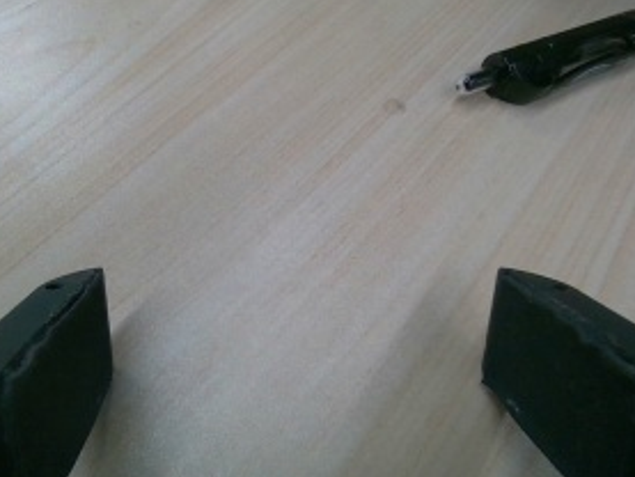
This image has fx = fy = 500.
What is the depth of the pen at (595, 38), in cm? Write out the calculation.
True span ≈ 1.3 cm
Edge pixels: (590, 23), (604, 66)
Apparent span = √((604 − 590)² + (66 − 23)²) = 45 px
Depth = focal length × true span ÷ apparent span = 500 × 1.3 ÷ 45 = 14.4 cm
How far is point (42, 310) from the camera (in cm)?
7.5
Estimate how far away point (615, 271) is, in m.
0.12
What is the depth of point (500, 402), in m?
0.10
